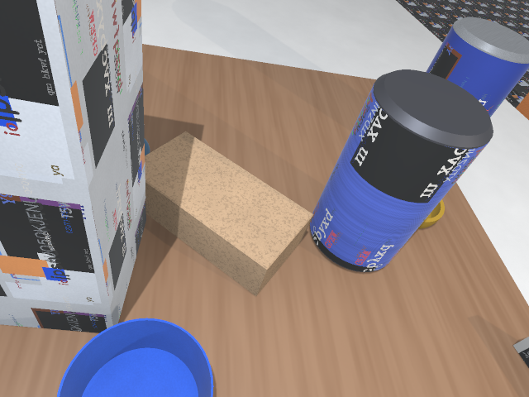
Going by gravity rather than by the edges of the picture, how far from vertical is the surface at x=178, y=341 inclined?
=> Approximately 7°
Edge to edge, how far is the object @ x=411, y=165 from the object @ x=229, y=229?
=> Approximately 0.9 cm
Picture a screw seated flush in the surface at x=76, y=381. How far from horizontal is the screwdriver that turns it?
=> Approximately 7°
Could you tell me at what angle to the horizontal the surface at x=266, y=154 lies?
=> Approximately 0°
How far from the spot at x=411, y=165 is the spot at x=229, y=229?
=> Approximately 10.7 cm
